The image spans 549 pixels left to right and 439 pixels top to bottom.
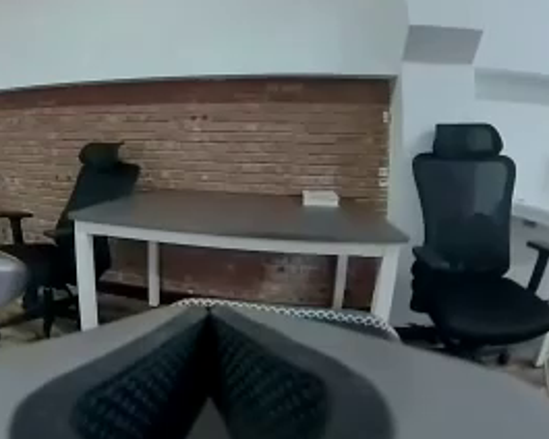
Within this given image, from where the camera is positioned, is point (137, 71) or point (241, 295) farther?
point (241, 295)

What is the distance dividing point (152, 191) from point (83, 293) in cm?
73.3

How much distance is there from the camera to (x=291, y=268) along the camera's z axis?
1.857m

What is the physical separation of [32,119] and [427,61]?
100.09 inches

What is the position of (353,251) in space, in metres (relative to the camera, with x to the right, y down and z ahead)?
(0.252, 0.105, 1.031)

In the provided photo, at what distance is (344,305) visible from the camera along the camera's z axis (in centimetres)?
190.6

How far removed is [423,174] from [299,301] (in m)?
0.982

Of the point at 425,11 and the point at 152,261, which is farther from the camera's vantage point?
the point at 152,261

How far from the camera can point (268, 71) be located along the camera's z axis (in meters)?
1.507

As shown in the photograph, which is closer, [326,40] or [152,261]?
[326,40]

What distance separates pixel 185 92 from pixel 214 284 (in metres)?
1.176

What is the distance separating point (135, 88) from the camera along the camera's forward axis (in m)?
1.659

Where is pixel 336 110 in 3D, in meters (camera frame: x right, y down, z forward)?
(0.358, -0.586, 1.670)

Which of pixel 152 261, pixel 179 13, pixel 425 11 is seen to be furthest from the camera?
pixel 152 261

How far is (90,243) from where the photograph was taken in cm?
108.5

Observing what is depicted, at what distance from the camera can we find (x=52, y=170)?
1791 mm

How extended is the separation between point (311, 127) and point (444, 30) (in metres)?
0.835

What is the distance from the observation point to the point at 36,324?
4.656 feet

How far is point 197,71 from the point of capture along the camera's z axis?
1.512 metres

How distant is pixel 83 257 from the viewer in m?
1.080

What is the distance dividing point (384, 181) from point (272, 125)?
698 millimetres

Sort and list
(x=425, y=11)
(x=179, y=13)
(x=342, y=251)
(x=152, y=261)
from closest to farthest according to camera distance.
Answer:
(x=342, y=251), (x=425, y=11), (x=179, y=13), (x=152, y=261)

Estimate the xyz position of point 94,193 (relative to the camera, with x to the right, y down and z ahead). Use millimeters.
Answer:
(-1022, -118, 1594)
